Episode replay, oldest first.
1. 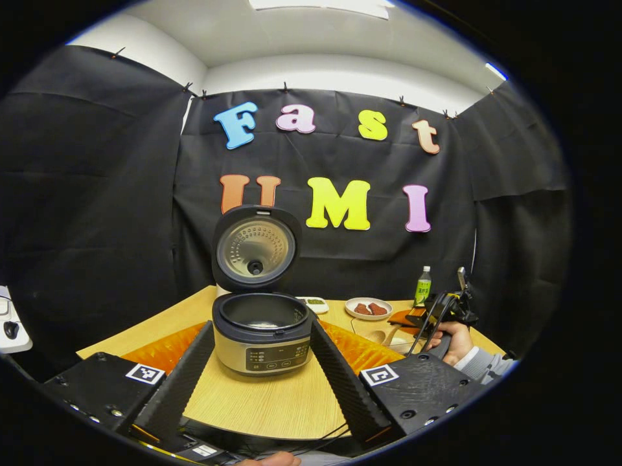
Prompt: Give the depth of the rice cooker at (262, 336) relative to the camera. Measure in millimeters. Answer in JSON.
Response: {"estimate_mm": 300}

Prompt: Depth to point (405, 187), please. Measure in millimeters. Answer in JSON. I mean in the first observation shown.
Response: {"estimate_mm": 997}

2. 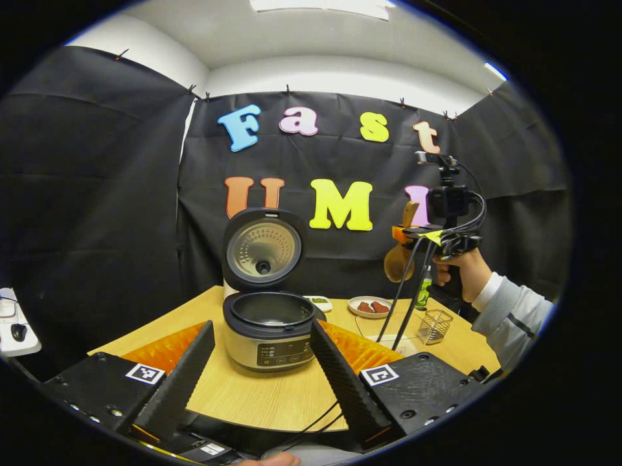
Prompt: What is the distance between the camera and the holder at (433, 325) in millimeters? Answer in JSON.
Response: {"estimate_mm": 456}

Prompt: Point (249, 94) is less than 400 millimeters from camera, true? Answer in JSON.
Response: {"estimate": false}

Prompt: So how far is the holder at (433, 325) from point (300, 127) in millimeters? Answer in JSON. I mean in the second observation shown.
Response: {"estimate_mm": 1153}

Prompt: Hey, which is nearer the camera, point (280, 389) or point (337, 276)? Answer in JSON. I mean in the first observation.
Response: {"estimate": "point (280, 389)"}

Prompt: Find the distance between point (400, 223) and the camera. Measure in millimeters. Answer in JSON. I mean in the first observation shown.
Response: {"estimate_mm": 1000}

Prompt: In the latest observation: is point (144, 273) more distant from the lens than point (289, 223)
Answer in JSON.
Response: {"estimate": true}

